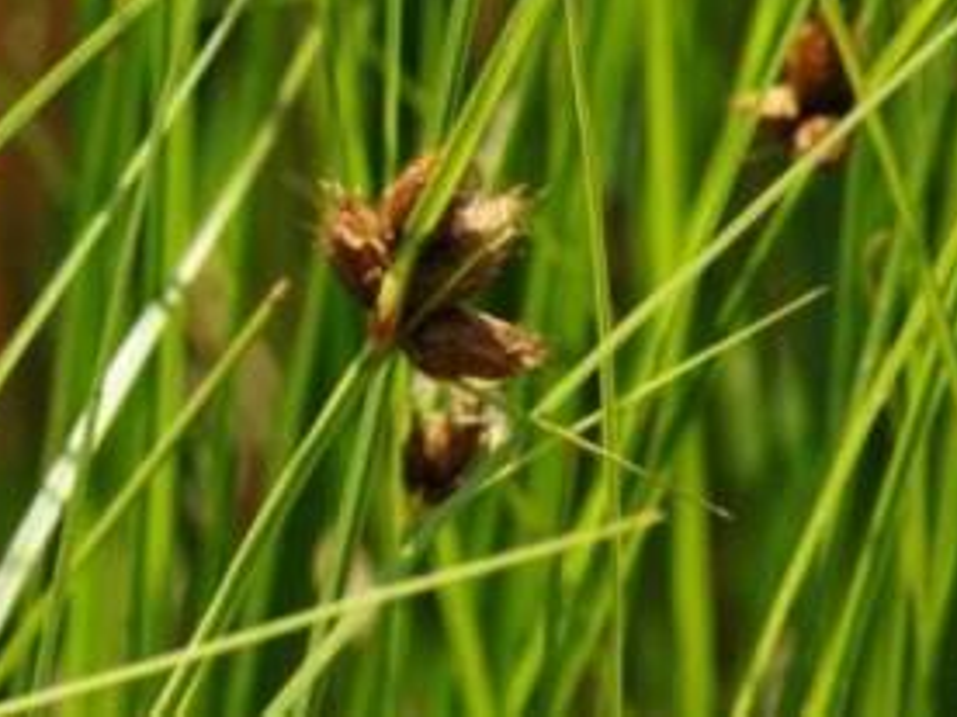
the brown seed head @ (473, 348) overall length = 0.5 in
